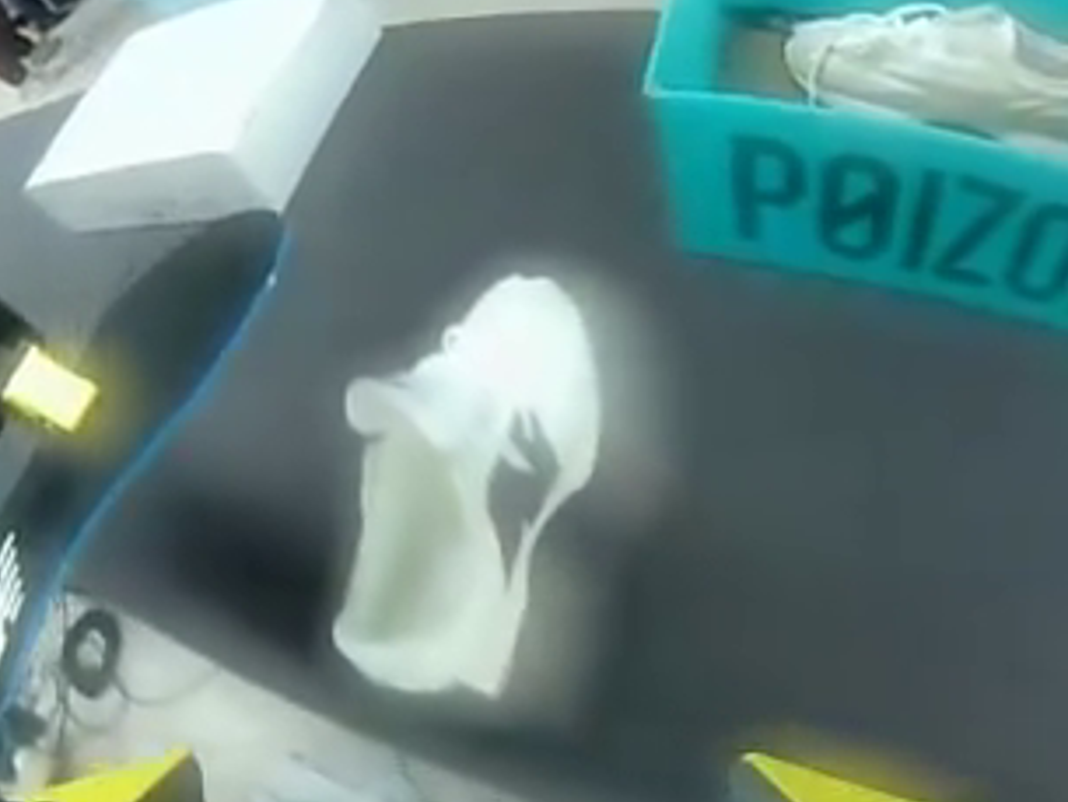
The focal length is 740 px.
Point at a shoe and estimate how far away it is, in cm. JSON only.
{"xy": [481, 436], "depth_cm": 41.2}
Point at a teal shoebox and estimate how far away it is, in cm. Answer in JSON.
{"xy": [856, 194], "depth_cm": 38.9}
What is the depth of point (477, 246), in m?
0.581
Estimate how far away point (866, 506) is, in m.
0.419
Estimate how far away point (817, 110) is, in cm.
34.2
